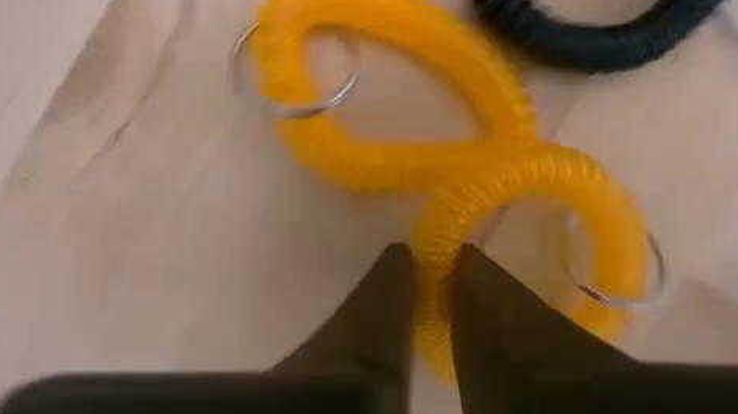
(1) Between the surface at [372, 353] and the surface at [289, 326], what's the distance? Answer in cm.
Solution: 5.5
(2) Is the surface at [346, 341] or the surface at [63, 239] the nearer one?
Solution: surface at [346, 341]
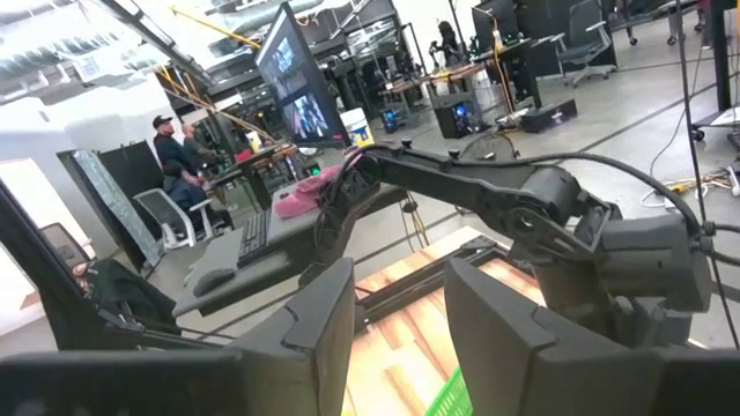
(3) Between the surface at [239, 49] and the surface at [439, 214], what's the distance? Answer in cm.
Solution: 404.6
